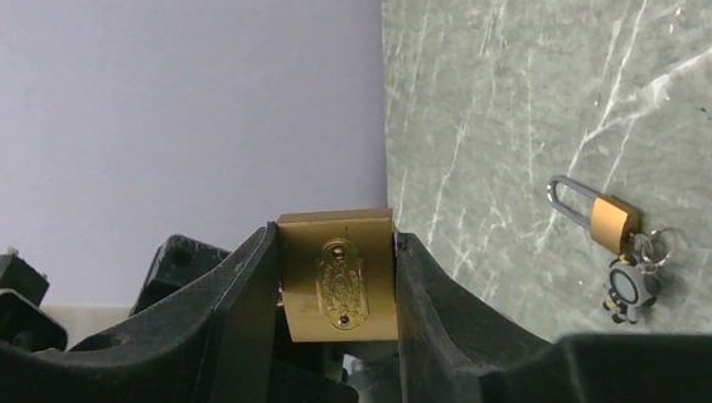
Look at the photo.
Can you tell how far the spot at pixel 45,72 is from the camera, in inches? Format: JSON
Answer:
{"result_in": 22.2}
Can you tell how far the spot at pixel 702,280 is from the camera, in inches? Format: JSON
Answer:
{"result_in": 11.1}
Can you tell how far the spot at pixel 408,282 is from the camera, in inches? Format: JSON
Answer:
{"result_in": 4.2}
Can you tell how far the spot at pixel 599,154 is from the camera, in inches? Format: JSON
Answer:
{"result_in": 13.2}
